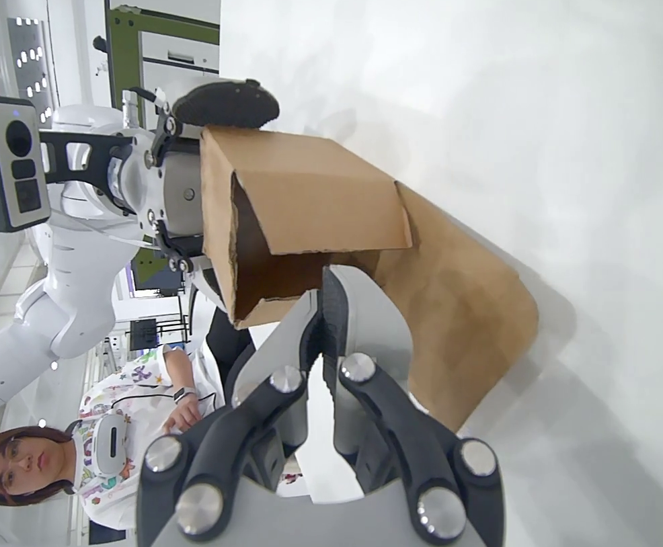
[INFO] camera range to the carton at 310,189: 135 millimeters
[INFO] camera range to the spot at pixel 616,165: 77 millimeters
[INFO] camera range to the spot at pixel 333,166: 153 millimeters
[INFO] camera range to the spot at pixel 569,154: 87 millimeters
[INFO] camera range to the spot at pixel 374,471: 74 millimeters
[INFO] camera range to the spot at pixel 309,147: 175 millimeters
